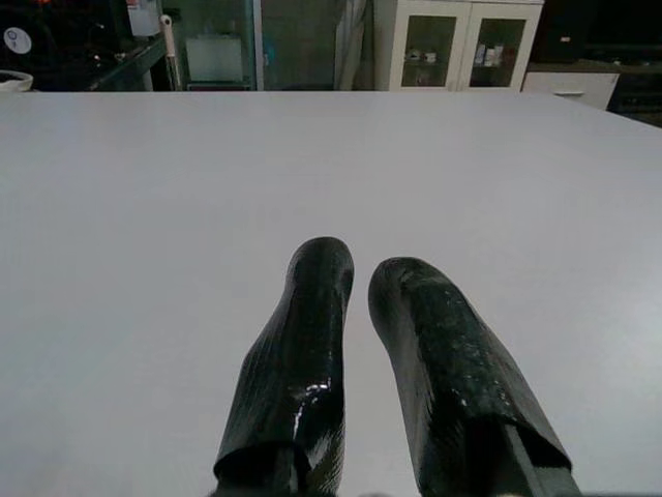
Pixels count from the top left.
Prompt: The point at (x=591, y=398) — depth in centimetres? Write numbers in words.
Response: seventeen centimetres

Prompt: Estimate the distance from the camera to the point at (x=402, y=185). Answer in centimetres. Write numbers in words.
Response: thirty-six centimetres

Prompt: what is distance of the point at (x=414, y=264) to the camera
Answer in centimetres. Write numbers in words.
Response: nine centimetres

